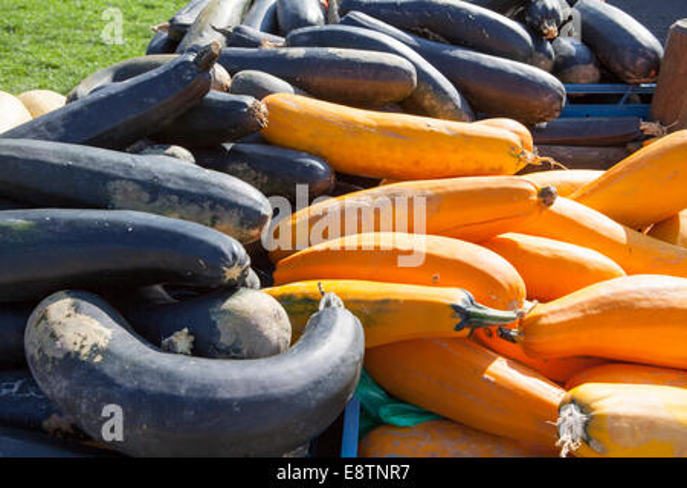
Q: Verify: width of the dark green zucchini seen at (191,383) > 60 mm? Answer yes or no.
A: yes
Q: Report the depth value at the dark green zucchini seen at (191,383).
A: ~936 mm
